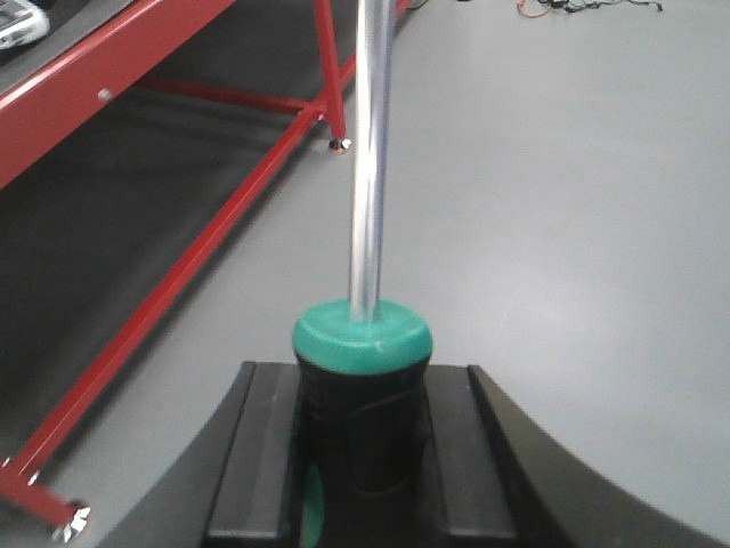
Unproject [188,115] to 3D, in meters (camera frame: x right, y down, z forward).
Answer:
(-0.679, -0.531, 2.201)

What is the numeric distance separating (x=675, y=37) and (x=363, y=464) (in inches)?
108.62

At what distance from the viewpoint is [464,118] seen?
204.9 cm

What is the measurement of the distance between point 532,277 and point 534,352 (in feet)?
0.775

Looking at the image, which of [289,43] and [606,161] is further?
[289,43]

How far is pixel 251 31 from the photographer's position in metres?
2.625

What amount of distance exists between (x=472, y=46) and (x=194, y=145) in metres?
1.227

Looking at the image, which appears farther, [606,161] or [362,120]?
[606,161]

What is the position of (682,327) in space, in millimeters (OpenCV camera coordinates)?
(773, 181, 1387)

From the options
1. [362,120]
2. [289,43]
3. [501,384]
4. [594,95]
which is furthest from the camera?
[289,43]

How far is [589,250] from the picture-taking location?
1.575 meters

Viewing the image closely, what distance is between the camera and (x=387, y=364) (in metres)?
0.094

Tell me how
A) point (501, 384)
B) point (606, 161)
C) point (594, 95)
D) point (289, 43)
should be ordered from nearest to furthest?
1. point (501, 384)
2. point (606, 161)
3. point (594, 95)
4. point (289, 43)

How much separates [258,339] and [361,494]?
1395 millimetres

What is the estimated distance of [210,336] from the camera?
1.476 m

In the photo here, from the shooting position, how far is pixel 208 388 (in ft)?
4.503

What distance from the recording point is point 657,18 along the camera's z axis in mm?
2475

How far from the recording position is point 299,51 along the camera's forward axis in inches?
96.77

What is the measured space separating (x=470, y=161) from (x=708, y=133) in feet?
2.618

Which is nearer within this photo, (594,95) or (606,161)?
(606,161)

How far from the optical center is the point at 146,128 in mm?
2165

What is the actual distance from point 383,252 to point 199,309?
0.534 meters

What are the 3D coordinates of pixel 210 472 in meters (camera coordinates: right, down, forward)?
(-0.023, 0.032, 0.084)
